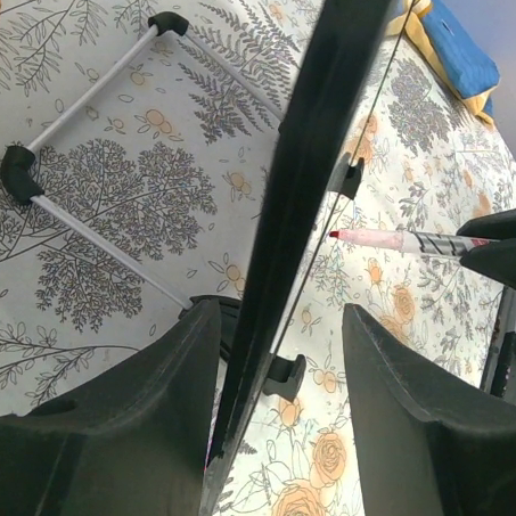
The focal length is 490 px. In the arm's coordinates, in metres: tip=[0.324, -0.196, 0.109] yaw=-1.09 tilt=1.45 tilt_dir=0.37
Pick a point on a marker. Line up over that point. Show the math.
Marker: pixel (407, 242)
Where the gripper would land: (132, 378)
Error right in the image ≈ 0.074 m
Error up in the image ≈ 0.056 m
Image right, in the arm's axes = (cos(yaw), sin(yaw)) = (cos(-1.09), sin(-1.09)) = (0.462, -0.887)
Image up, in the arm's axes = (-sin(yaw), cos(yaw)) = (0.887, 0.462)
Move = error right * image right + error up * image up = 0.074 * (0.462, -0.887) + 0.056 * (0.887, 0.462) = (0.084, -0.040) m
Target = tip + move = (0.324, -0.196) + (0.084, -0.040) = (0.408, -0.236) m
Distance to move = sqrt(0.084^2 + (-0.040)^2) = 0.093 m
Already lined up (within 0.02 m)? 0.093 >= 0.02, so no
